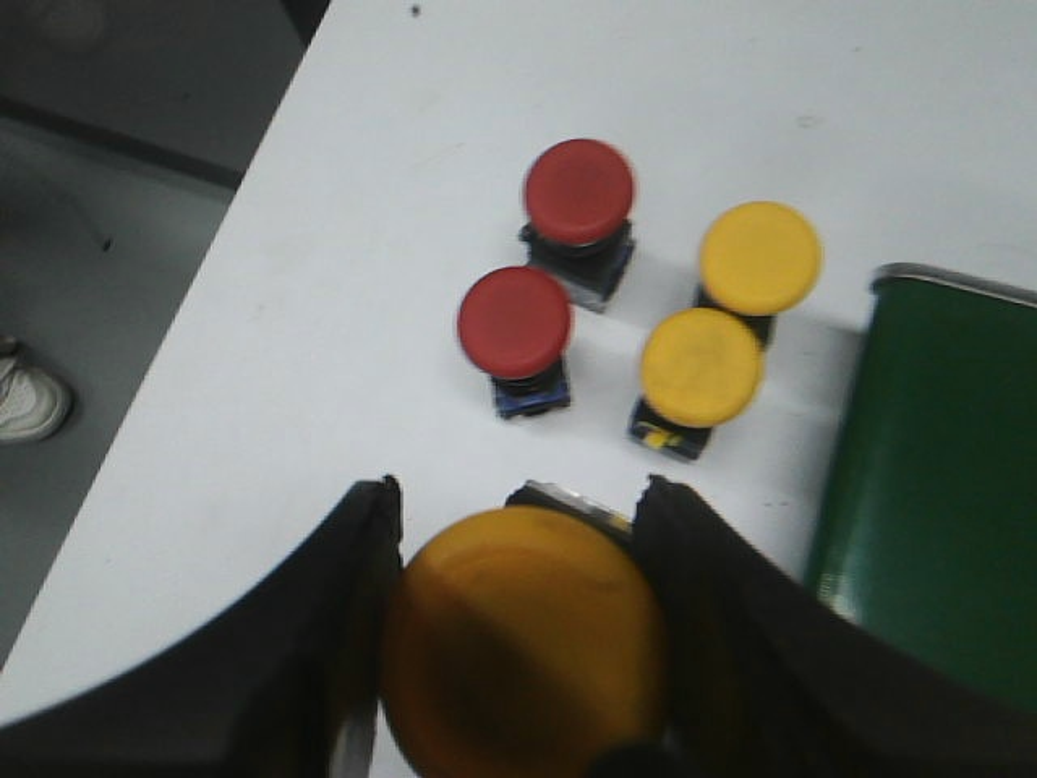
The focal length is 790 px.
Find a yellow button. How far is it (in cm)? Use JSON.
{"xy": [762, 250], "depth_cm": 25.4}
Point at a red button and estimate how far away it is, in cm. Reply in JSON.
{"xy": [516, 315], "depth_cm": 25.6}
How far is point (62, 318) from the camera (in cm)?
121.2
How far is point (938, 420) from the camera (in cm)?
23.9
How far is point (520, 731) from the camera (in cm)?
9.9
